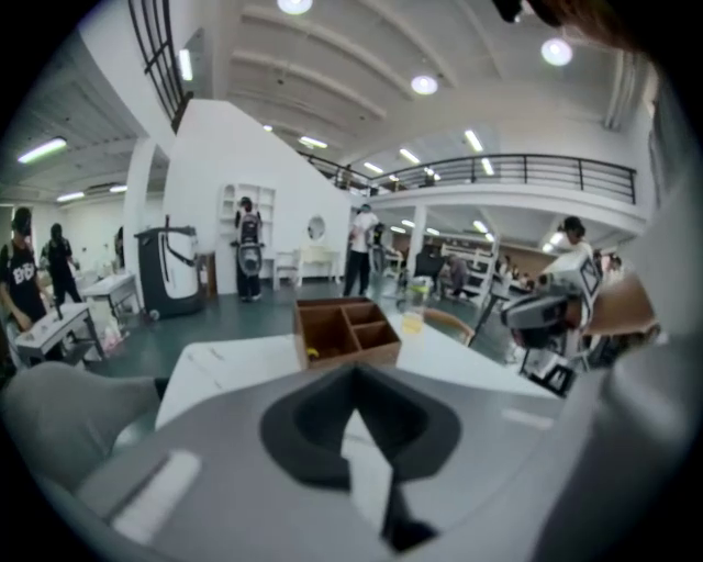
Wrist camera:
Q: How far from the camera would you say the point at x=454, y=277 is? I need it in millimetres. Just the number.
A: 3107
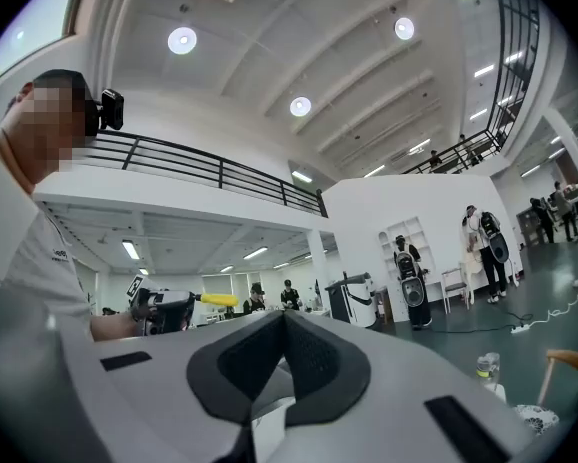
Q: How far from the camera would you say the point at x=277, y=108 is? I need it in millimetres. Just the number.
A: 4171
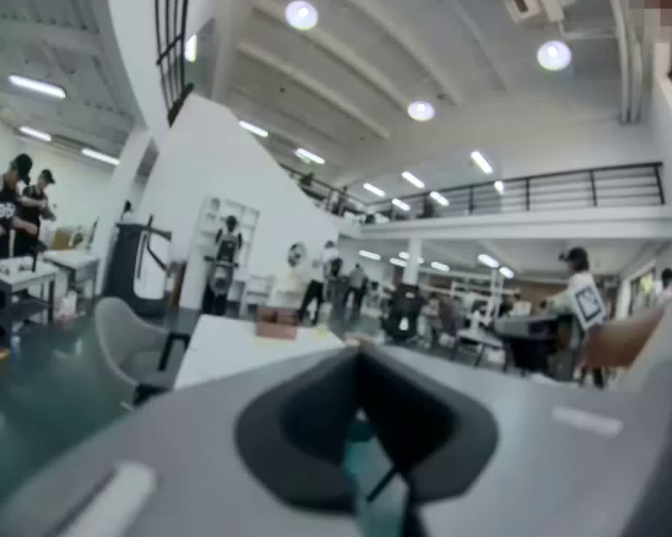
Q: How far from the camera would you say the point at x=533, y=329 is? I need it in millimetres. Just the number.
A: 248
